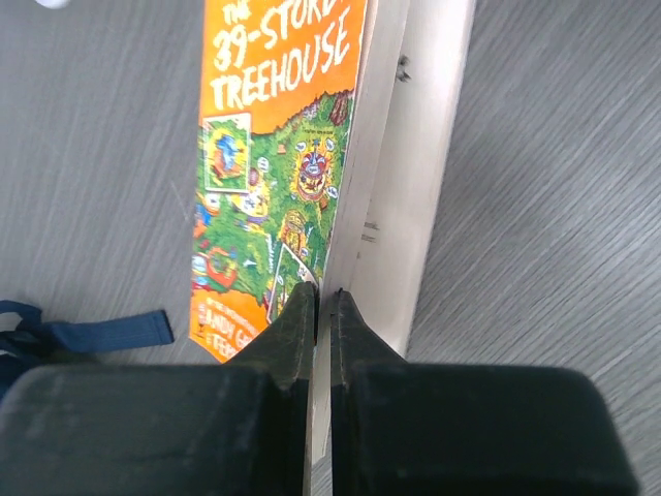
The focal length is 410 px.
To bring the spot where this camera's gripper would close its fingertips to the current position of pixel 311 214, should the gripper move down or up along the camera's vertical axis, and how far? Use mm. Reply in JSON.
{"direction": "up", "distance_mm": 30}

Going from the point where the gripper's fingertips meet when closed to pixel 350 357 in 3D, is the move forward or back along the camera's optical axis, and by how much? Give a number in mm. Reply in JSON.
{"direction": "back", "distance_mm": 67}

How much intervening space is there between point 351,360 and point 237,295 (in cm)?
13.1

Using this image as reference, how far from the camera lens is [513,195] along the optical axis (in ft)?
0.574

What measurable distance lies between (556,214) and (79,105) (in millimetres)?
317

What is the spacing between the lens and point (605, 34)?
151 millimetres

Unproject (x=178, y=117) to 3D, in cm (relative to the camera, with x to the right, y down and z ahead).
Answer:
(-9.6, -8.1, 25.1)

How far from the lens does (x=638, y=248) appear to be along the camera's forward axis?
15.8 centimetres

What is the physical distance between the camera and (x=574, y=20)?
155mm

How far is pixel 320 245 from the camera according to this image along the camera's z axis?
14.7 centimetres

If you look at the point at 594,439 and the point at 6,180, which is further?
the point at 6,180

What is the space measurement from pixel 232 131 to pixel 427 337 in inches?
5.38

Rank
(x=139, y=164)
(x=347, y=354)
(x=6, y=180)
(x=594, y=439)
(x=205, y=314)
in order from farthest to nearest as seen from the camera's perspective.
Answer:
1. (x=6, y=180)
2. (x=139, y=164)
3. (x=205, y=314)
4. (x=347, y=354)
5. (x=594, y=439)

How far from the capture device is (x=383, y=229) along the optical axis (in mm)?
169

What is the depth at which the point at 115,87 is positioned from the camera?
0.271 meters

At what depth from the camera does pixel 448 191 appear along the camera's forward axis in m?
0.187

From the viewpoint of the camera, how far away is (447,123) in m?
0.163

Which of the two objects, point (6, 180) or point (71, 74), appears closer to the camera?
point (71, 74)

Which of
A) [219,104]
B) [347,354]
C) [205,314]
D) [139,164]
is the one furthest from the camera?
[139,164]

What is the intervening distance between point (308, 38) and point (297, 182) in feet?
0.166

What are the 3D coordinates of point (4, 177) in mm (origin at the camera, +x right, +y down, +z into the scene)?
(-289, -62, 353)

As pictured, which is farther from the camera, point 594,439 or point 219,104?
point 219,104

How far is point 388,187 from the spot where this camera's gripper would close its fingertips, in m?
0.053

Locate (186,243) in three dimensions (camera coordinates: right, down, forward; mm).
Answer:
(-96, -3, 267)

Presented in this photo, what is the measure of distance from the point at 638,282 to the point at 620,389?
4.7cm

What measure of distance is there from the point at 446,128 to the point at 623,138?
0.067 m

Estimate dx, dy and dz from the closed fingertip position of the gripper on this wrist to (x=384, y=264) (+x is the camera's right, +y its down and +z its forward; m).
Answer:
(0.025, -0.011, 0.022)
